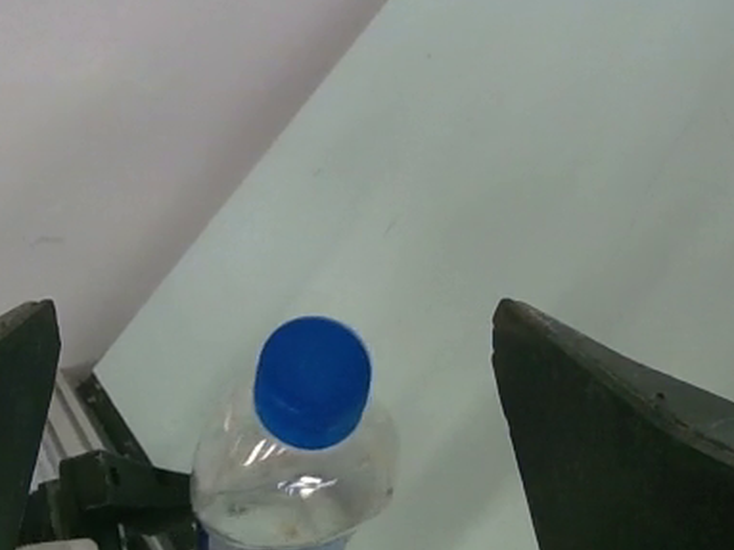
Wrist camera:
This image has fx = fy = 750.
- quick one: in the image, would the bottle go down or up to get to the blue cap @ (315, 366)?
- up
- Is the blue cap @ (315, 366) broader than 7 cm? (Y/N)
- N
